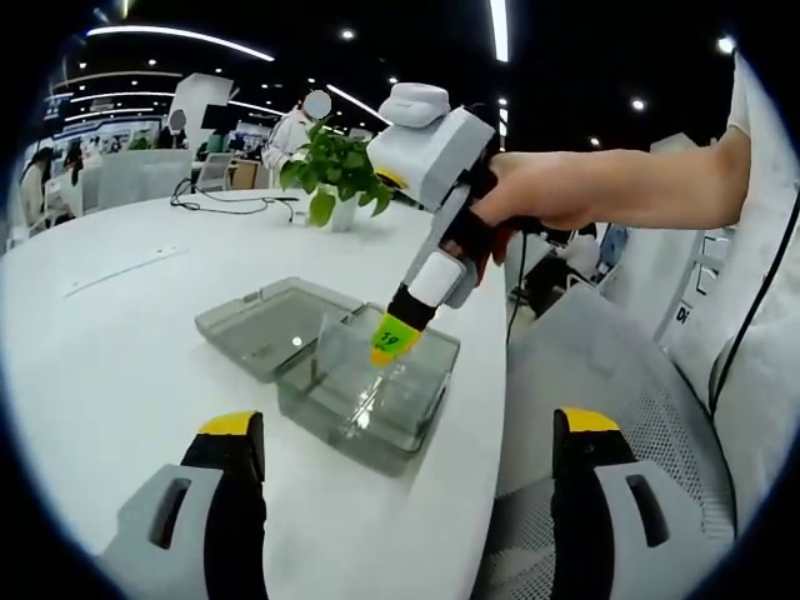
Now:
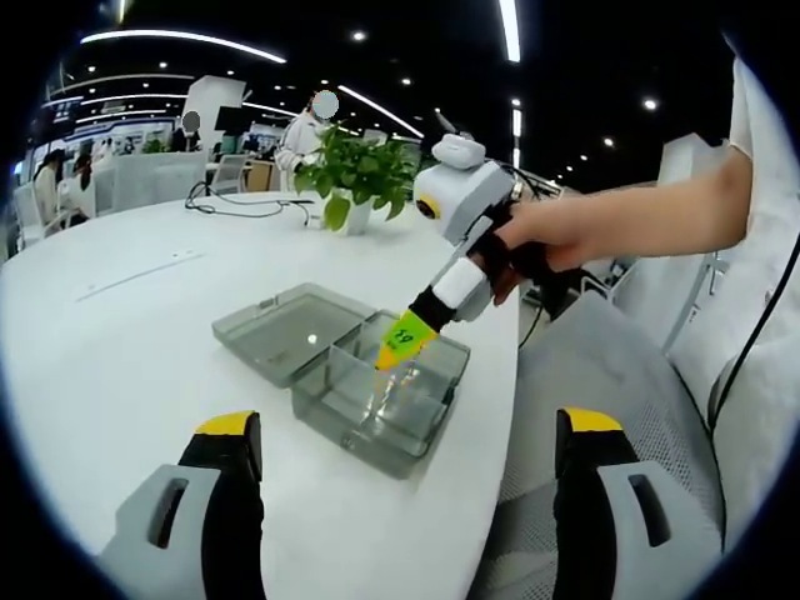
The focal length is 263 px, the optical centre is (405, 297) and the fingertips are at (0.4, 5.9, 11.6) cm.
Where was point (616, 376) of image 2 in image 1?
[604, 371]
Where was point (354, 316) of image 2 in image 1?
[340, 310]
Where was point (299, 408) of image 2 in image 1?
[285, 403]
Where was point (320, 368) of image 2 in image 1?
[306, 361]
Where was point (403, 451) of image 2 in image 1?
[395, 447]
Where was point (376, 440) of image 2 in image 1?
[367, 436]
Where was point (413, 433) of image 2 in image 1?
[404, 427]
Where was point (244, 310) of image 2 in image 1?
[228, 304]
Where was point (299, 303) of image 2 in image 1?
[284, 297]
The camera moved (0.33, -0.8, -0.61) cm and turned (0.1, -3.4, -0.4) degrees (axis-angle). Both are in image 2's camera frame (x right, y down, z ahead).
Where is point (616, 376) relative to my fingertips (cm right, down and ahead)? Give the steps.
Same point in image 1: (604, 371)
Lens distortion: too large to triangulate
Depth by eye ~ 20.2 cm
Right of the camera ~ 22.3 cm
Down from the camera ~ 8.4 cm
Offset = (right, down, depth) - fingertips = (22.3, 8.4, 20.2) - (0.4, 5.9, 11.6) = (21.9, 2.5, 8.6) cm
If I closed now, would that point be between the fingertips? no
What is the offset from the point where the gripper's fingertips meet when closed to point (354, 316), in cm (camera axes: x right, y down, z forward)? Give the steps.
Same point in image 1: (340, 310)
Lens distortion: small
With the camera's turn undone = (340, 310) rotated by (-0.1, 3.4, 0.4) degrees = (356, 310)
Shift in y = 310 - 316 = -6 px, too small to triangulate
Depth by eye ~ 31.4 cm
Right of the camera = (x - centre x) * depth / focal length = (354 - 405) * 31.4 / 263 = -6.1 cm
Down from the camera = (y - centre y) * depth / focal length = (316 - 297) * 31.4 / 263 = 2.3 cm
Offset = (right, down, depth) - fingertips = (-6.1, 2.3, 31.4) - (0.4, 5.9, 11.6) = (-6.5, -3.6, 19.8) cm
If I closed now, would that point be between the fingertips? no
